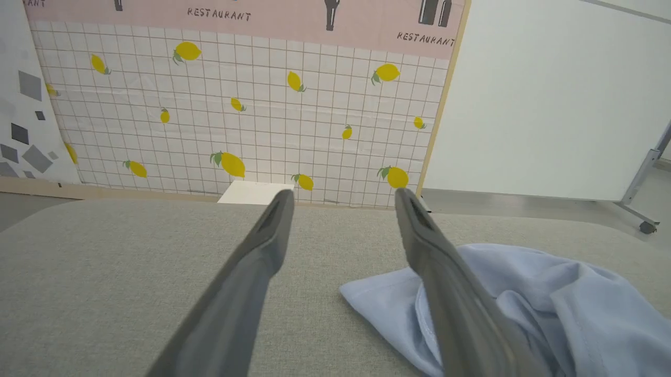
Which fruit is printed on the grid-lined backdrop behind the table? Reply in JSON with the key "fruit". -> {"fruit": "lemon"}
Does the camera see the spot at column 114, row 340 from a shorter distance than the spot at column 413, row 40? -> yes
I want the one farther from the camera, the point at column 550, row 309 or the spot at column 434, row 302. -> the point at column 550, row 309
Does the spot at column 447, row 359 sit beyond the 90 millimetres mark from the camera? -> no
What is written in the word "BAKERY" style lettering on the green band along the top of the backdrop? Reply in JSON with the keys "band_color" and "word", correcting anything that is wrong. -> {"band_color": "pink, not green", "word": "RESTAURANT, not BAKERY"}
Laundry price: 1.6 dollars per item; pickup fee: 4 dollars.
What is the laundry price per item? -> The laundry price is 1.6 dollars per item.
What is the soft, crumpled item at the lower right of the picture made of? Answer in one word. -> Fabric
